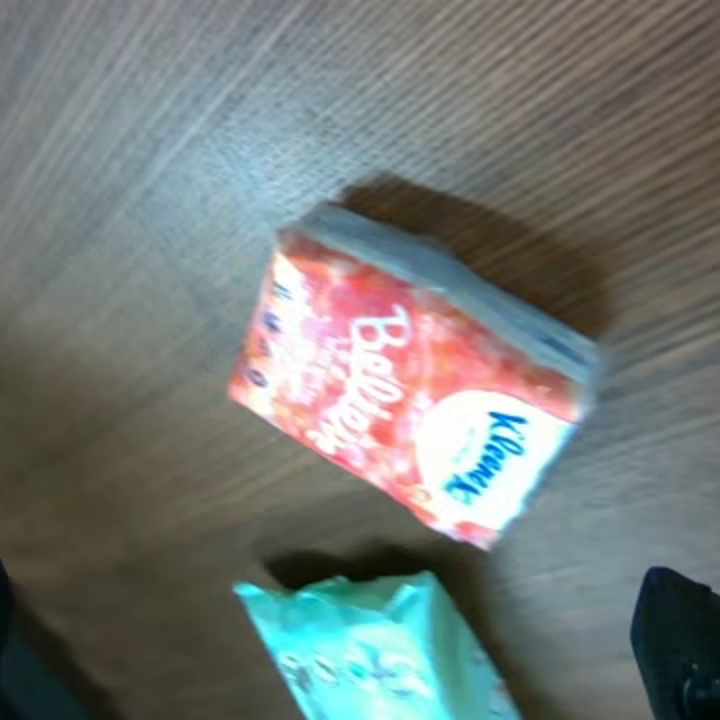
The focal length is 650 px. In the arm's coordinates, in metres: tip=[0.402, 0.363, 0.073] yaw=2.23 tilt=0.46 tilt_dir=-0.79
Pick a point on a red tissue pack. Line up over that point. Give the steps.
Red tissue pack: pixel (413, 391)
Going straight down, the gripper lands at: (434, 417)
Gap right in the picture ≈ -0.005 m
Gap up in the picture ≈ 0.005 m
Picture right, in the arm's axes = (cos(yaw), sin(yaw)) = (cos(2.23), sin(2.23)) = (-0.612, 0.790)
Picture up, in the arm's axes = (-sin(yaw), cos(yaw)) = (-0.790, -0.612)
Move = gap right × picture right + gap up × picture up = -0.005 × (-0.612, 0.790) + 0.005 × (-0.790, -0.612) = (-0.001, -0.007) m
Goal = tip + move = (0.402, 0.363) + (-0.001, -0.007) = (0.401, 0.356) m
Distance to move = √((-0.001)² + (-0.007)²) = 0.007 m
Already lined up (within 0.02 m)? 0.007 < 0.02, so yes
